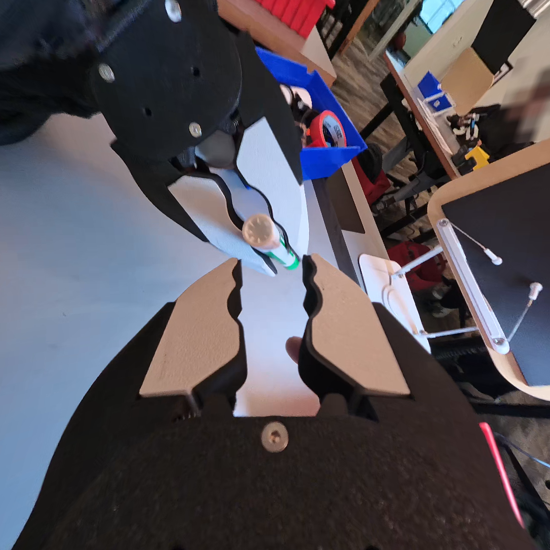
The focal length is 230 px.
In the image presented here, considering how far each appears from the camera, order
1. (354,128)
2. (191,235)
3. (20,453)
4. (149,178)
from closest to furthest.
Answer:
1. (149,178)
2. (20,453)
3. (191,235)
4. (354,128)

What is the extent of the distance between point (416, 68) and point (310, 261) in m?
5.707

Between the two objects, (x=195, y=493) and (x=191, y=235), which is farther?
(x=191, y=235)

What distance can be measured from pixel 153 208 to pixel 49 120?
0.478 ft

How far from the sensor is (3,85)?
0.566 feet

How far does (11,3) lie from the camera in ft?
0.138

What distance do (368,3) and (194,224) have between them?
15.902ft

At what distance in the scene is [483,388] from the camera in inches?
63.91

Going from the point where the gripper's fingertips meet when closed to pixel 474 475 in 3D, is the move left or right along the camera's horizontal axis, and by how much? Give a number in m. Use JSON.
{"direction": "right", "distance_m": 0.041}

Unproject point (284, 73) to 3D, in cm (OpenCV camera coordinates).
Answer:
(1.9, -41.0, 46.9)

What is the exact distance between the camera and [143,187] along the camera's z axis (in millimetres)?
135

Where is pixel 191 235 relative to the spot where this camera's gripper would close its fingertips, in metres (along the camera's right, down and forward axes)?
(-0.112, -0.045, 0.168)

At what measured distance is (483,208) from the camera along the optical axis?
1.195 ft

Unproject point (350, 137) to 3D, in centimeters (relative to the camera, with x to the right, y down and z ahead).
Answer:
(16.8, -30.6, 51.4)

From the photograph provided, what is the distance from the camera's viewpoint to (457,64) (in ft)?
5.016

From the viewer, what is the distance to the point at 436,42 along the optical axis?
3626mm

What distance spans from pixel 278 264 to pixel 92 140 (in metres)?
0.291

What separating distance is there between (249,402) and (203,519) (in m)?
0.254

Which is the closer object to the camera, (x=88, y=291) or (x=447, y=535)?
(x=447, y=535)

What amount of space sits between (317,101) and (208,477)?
66.4cm

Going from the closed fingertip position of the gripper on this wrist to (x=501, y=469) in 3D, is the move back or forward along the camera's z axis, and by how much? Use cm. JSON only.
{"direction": "forward", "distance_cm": 15.4}

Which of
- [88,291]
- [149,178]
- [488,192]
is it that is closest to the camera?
[149,178]

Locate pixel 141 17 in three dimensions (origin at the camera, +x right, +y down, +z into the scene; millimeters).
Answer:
(-56, -109, 97)

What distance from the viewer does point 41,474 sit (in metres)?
0.171

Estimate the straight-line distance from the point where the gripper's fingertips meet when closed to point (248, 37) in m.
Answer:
0.108

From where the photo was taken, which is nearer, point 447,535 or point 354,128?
point 447,535

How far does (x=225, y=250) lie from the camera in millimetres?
158
